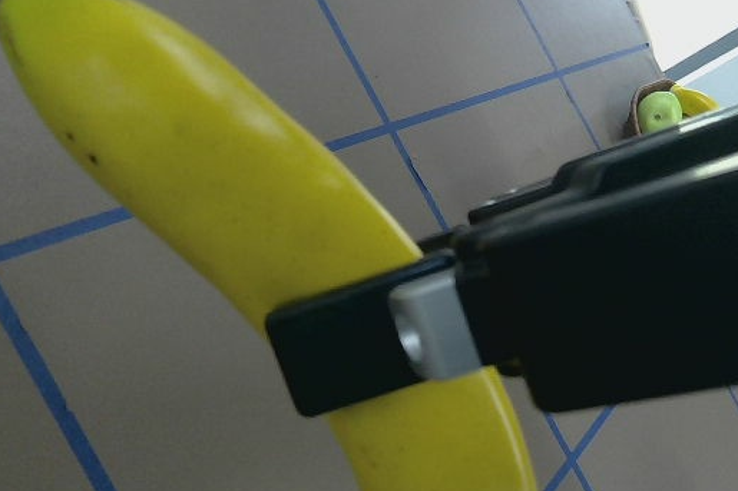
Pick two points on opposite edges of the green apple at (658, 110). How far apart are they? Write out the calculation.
True size ≈ 6.9 cm
Edges: (638, 117), (680, 103)
Size in the image = √((680 - 638)² + (117 - 103)²) = 44 px
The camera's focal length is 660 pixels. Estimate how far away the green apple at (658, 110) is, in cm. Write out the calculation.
Depth = focal length · true size / size in the image = 660 · 6.9 / 44 = 103.5 cm
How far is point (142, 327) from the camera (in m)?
0.45
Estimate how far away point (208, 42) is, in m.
0.57
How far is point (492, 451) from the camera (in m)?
0.13
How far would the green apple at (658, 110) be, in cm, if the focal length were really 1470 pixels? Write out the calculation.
Depth = focal length · true size / size in the image = 1470 · 6.9 / 44 = 230.5 cm
